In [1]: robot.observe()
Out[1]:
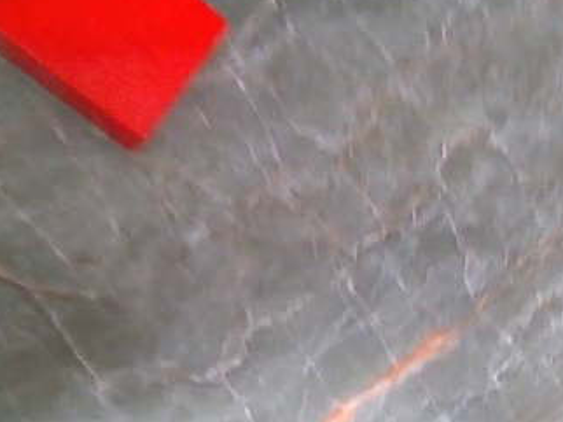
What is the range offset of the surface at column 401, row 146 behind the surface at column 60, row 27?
approx. 40 mm
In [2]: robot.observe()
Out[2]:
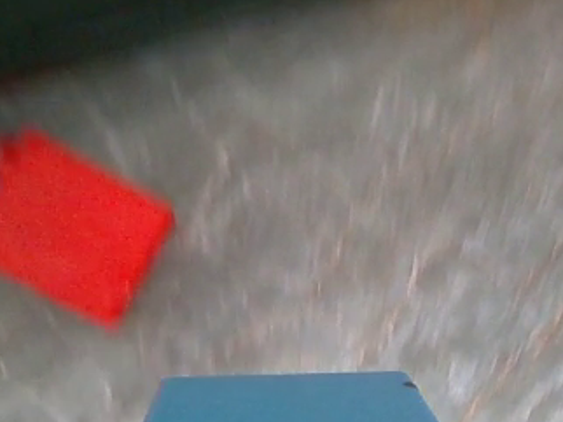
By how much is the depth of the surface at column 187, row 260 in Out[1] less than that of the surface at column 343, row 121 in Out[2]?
30 mm
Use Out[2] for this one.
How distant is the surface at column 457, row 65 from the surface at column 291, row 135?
approx. 51 mm
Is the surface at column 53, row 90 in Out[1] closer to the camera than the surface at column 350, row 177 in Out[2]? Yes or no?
yes
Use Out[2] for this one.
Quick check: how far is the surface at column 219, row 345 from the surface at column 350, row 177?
approx. 56 mm
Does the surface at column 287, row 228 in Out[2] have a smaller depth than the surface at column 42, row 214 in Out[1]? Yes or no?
no
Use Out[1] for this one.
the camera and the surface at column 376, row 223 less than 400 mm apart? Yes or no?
yes
